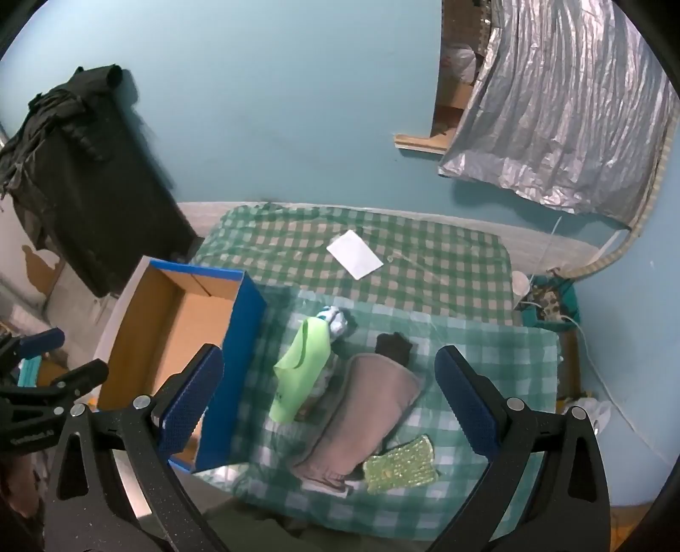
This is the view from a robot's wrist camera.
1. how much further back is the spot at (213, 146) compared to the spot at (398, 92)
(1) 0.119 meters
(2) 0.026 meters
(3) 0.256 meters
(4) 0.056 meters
3
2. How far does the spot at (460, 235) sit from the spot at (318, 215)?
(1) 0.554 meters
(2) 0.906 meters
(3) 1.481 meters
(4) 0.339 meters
1
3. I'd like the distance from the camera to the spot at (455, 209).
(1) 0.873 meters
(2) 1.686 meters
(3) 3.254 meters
1
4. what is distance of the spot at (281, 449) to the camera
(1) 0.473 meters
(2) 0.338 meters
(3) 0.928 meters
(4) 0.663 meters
2
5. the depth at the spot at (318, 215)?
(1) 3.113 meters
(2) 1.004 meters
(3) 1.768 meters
2
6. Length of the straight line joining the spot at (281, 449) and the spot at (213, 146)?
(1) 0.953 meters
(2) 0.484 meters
1
